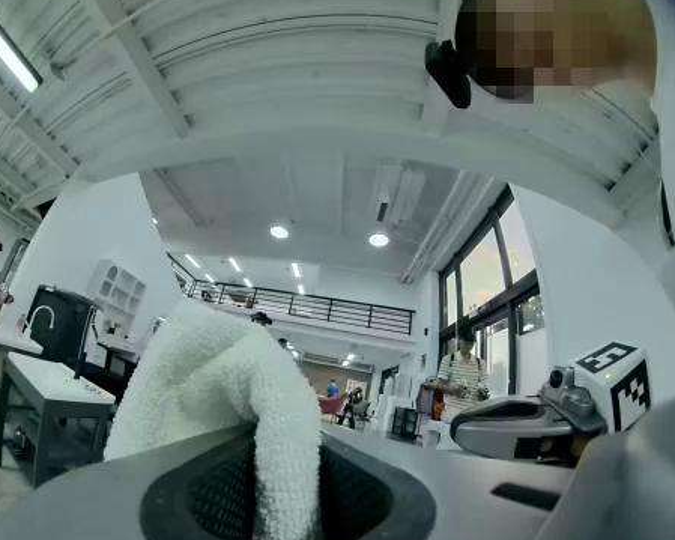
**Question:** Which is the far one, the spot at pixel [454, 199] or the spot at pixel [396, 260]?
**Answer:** spot at pixel [396, 260]

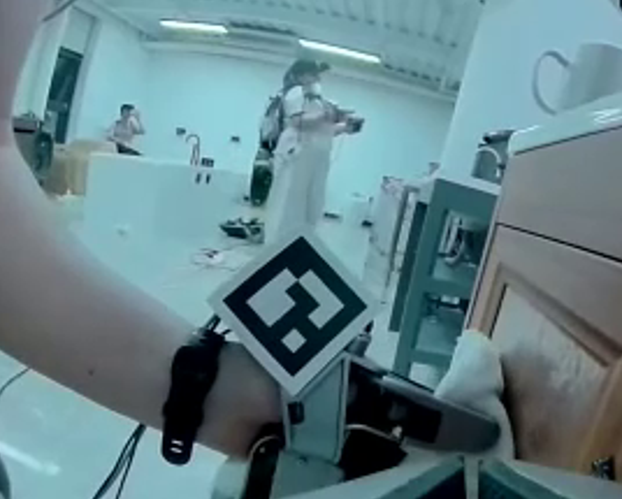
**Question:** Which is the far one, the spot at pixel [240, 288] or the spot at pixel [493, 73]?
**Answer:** spot at pixel [493, 73]

